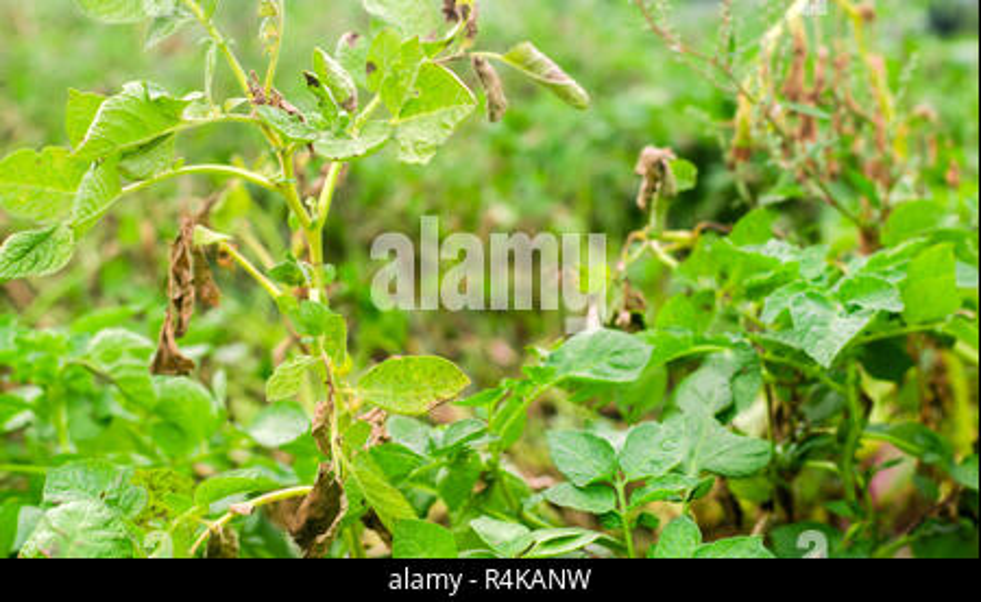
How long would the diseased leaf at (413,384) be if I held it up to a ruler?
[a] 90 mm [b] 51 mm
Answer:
b
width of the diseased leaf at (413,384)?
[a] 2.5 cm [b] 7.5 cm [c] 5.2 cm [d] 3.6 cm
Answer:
a
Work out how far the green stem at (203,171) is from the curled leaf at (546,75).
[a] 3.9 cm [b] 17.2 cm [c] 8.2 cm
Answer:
b
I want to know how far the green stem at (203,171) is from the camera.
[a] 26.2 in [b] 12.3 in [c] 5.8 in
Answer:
a
